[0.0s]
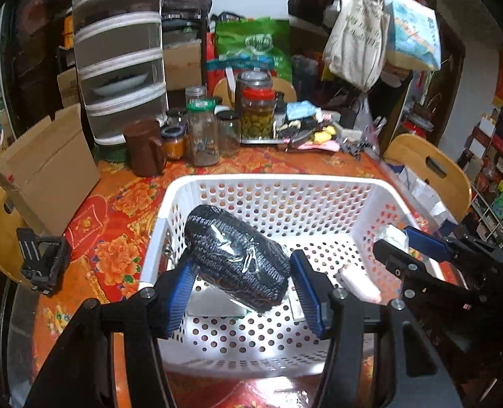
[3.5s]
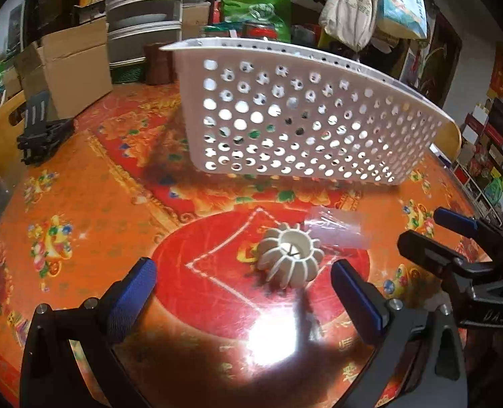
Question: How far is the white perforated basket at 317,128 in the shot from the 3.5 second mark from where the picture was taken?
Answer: 17.2 cm.

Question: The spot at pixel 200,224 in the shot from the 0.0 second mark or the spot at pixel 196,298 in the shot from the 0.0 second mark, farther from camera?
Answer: The spot at pixel 196,298 in the shot from the 0.0 second mark.

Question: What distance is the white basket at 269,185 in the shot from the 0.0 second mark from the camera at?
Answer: 29.5 cm.

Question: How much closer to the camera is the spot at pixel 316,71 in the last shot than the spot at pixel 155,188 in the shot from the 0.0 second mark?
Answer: 33.2 cm.

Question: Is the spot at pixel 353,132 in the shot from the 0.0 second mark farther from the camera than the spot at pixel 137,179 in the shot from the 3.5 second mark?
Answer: Yep.

